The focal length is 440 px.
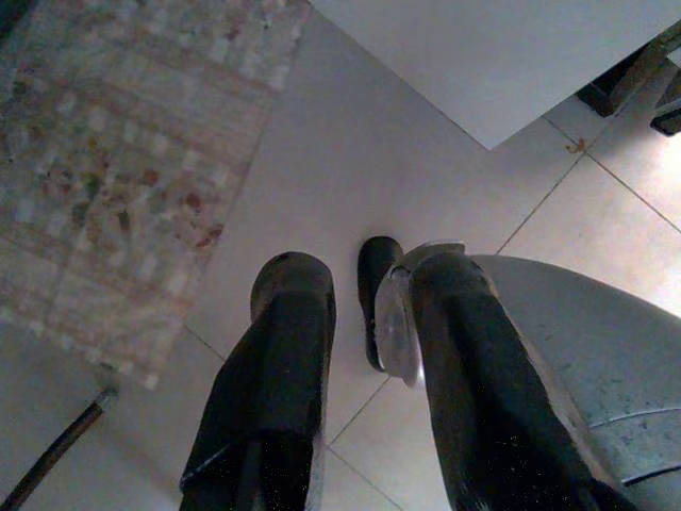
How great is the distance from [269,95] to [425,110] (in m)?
0.222

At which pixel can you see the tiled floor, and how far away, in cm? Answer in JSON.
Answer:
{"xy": [319, 161], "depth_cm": 62.2}

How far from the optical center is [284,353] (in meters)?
0.062

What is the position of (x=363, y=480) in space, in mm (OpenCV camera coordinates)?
(29, 336, 635)

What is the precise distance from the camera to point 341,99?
616mm

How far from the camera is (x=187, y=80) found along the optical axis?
0.621 meters

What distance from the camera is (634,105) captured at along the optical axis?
1.982 feet

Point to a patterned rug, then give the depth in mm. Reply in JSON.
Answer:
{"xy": [118, 138], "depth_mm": 627}

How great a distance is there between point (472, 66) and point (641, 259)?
1.285 feet

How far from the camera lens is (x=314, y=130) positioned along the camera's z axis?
24.40 inches

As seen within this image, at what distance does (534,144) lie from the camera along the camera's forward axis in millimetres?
612

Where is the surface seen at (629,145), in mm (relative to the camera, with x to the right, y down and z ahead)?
(408, -154, 614)

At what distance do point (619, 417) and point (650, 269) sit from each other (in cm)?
63.4

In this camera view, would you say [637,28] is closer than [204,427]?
No

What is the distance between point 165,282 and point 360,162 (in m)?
0.335

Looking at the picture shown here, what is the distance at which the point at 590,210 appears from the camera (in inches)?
24.09

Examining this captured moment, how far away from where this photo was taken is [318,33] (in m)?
0.613

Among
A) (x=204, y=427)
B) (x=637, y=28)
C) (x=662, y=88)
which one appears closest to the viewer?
(x=204, y=427)

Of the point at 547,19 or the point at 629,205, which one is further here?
the point at 629,205
